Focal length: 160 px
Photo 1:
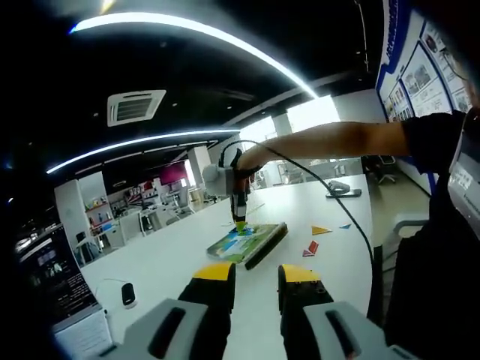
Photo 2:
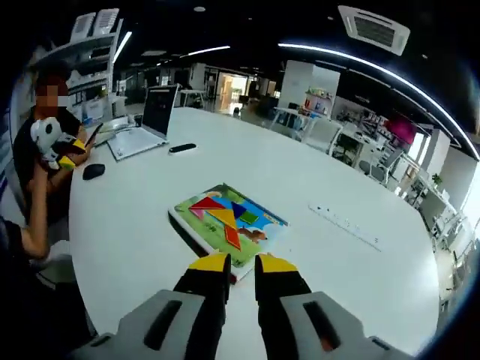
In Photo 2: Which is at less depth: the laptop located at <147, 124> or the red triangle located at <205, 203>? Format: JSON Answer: {"answer": "red triangle"}
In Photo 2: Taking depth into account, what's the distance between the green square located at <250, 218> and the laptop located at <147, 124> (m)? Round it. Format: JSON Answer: {"answer_m": 0.8}
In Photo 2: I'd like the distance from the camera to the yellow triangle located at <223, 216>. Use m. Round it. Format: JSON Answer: {"answer_m": 0.3}
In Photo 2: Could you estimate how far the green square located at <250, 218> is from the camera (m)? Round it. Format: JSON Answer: {"answer_m": 0.3}
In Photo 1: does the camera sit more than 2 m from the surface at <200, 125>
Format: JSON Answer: {"answer": true}
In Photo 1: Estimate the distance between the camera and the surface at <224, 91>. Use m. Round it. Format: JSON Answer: {"answer_m": 2.8}
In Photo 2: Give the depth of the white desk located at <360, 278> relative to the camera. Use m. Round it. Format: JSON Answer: {"answer_m": 0.2}
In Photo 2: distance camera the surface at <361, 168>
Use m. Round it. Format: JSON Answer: {"answer_m": 1.9}
